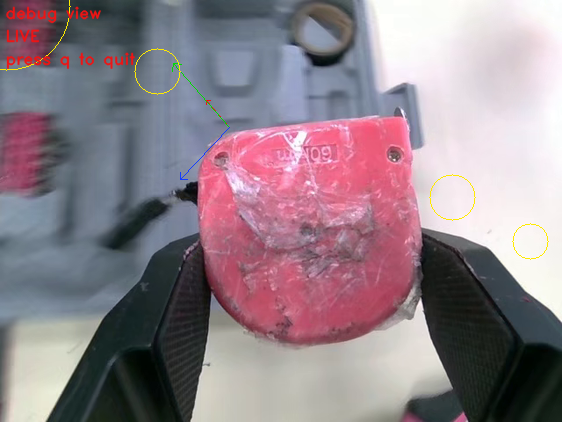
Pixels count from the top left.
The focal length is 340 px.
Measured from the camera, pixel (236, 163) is 0.091 m away.
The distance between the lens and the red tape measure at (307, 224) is 0.086 m.
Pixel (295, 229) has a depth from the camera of 0.086 m.
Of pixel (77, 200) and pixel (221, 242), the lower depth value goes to pixel (221, 242).
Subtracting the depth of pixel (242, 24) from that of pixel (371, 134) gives -0.130 m.
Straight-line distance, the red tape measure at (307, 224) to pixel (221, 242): 0.022 m.
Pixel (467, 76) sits 0.236 m from the camera.
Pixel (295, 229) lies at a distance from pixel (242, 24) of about 0.185 m.
